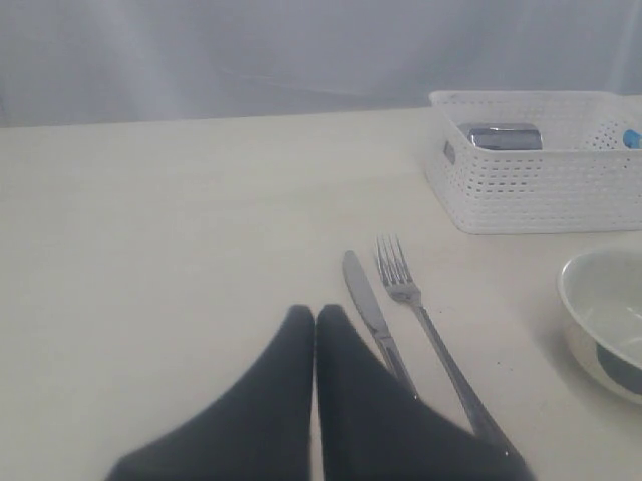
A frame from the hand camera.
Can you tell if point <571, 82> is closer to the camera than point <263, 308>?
No.
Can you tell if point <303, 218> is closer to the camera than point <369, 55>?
Yes.
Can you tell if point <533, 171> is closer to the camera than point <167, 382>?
No.
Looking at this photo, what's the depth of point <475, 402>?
Roughly 12.4 inches.
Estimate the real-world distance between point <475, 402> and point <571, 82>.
Somewhere around 28.6 inches.
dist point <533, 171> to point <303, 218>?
The distance is about 8.3 inches.
